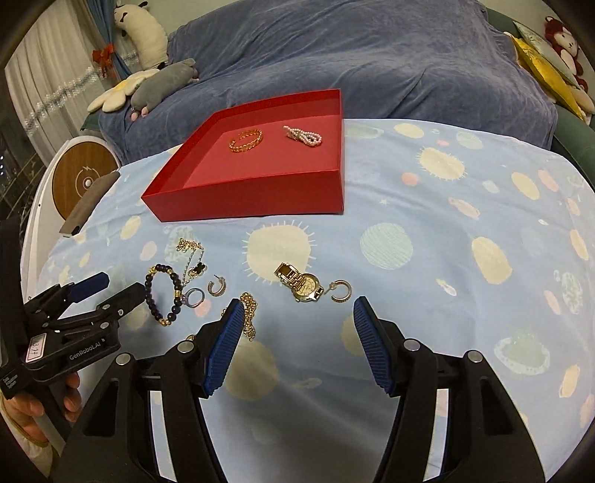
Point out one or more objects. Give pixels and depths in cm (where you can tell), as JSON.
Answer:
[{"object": "dark bead bracelet", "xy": [163, 293]}, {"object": "clover necklace", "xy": [196, 268]}, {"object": "silver ring", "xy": [194, 297]}, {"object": "hoop earring", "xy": [218, 288]}, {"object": "red box", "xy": [257, 196], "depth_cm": 21.0}, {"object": "gold watch", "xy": [301, 284], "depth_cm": 17.8}]

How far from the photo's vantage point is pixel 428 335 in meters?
0.134

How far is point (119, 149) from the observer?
90.9 centimetres

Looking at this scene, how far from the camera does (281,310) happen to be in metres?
0.171

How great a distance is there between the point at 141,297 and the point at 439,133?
0.431 metres

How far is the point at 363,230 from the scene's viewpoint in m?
0.200

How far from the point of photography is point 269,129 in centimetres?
35.8

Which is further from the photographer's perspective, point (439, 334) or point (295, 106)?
point (295, 106)

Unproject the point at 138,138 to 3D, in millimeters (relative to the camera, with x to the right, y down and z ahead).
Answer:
(-803, -519, 868)

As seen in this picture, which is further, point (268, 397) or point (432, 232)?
point (432, 232)

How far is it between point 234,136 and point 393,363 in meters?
0.416

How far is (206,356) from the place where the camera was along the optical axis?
0.070 metres

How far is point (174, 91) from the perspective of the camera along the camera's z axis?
2.990 ft

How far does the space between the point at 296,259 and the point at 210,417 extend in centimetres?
15.0

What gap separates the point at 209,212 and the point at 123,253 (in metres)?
0.157

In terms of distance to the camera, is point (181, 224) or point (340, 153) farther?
point (181, 224)

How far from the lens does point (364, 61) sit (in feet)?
1.971

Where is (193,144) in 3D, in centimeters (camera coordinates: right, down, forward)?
(-17.1, -15.9, 32.6)
